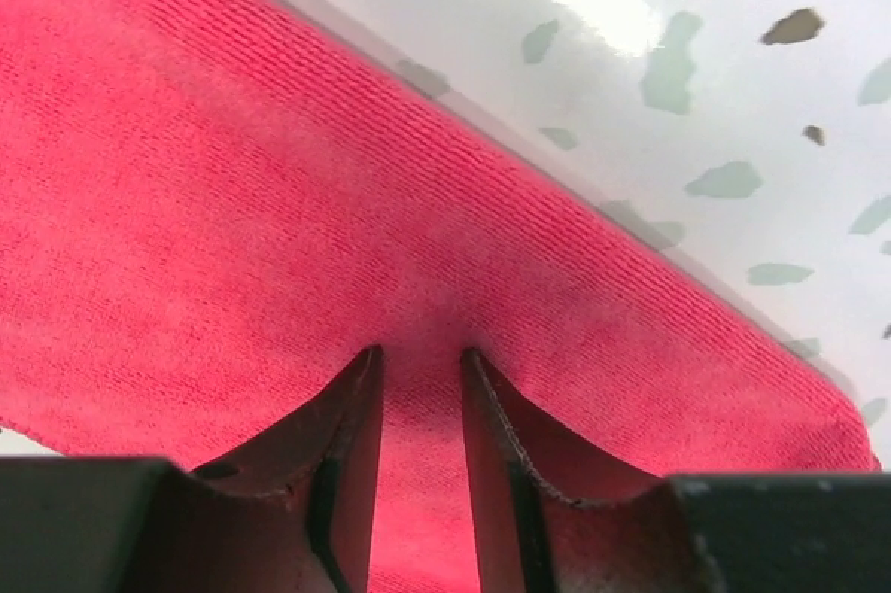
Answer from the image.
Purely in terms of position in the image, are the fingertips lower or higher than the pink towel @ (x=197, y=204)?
lower
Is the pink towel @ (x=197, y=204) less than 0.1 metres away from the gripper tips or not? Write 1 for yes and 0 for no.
1
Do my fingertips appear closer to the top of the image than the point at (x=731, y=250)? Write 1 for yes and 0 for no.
0
